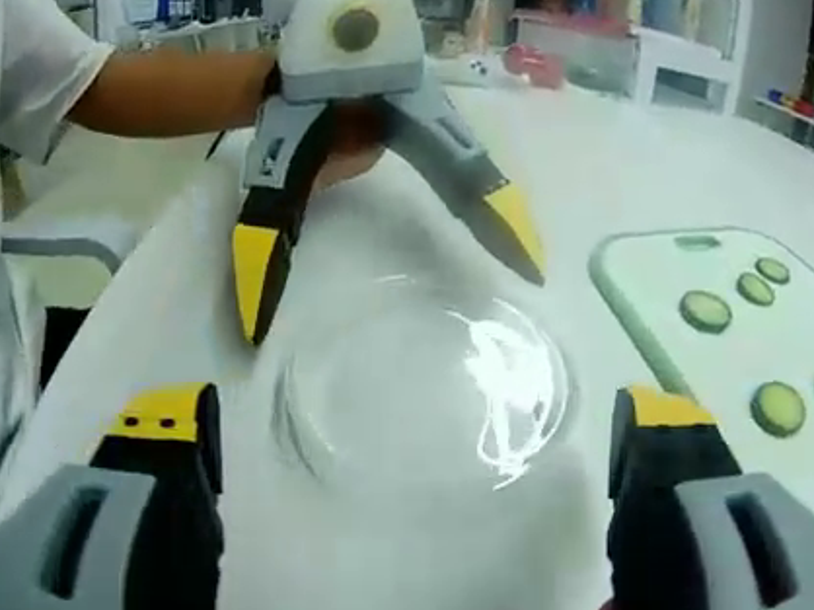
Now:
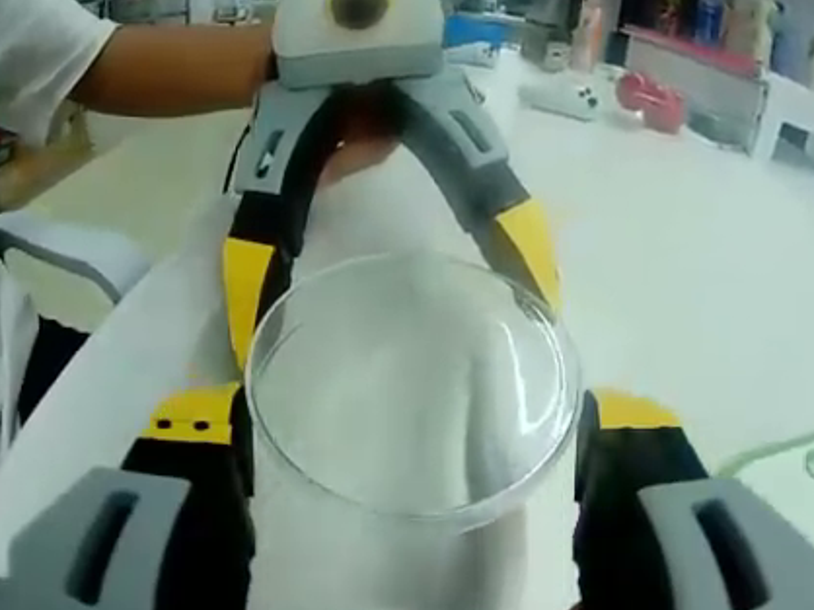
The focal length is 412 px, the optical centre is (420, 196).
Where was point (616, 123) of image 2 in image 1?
[507, 86]
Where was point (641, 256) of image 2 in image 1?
[525, 153]
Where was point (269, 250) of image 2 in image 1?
moved
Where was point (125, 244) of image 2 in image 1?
[120, 222]
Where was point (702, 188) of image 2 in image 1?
[579, 118]
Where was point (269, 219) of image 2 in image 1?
moved
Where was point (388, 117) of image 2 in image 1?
moved
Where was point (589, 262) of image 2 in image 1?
hidden
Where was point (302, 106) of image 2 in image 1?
moved
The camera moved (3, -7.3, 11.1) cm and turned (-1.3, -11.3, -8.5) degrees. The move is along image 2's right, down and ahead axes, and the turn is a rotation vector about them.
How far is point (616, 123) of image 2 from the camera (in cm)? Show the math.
In image 1: (507, 86)
Lens distortion: too large to triangulate
Depth by eye ≈ 59.4 cm
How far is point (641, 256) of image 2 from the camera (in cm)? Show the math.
In image 1: (525, 153)
Lens distortion: too large to triangulate
Depth by eye ≈ 26.4 cm
